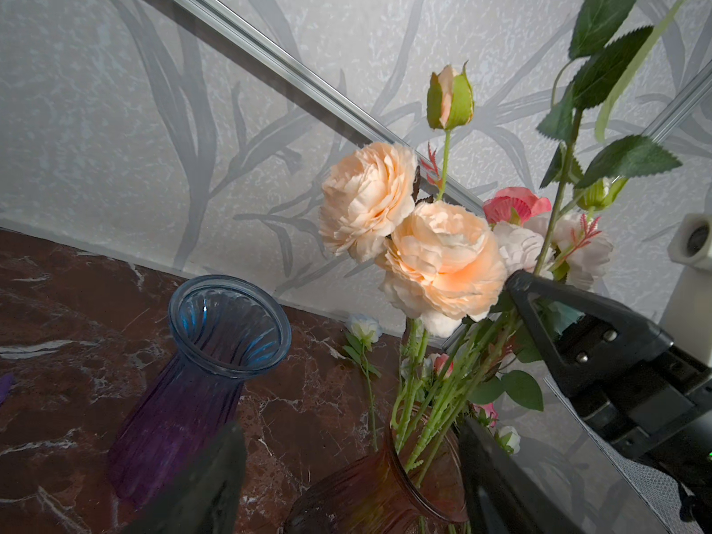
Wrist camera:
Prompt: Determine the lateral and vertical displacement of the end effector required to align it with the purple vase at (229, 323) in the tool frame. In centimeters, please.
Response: The gripper should go 11.7 centimeters to the left and 8.9 centimeters down.

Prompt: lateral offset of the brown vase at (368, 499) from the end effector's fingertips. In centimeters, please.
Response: 1.7 centimeters to the right or so.

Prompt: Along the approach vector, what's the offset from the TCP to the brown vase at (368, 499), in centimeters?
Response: 9.4 centimeters in the pointing direction.

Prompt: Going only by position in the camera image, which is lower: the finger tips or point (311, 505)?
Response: In the camera image, point (311, 505) appears lower than the finger tips.

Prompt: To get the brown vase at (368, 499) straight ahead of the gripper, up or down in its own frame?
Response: For pointing at the brown vase at (368, 499), the required vertical shift in the gripper's own frame is down.

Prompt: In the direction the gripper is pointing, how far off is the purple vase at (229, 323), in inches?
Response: It's 6.7 inches.

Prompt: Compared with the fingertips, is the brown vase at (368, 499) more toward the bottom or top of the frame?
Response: The brown vase at (368, 499) is closer to the bottom edge than the fingertips.

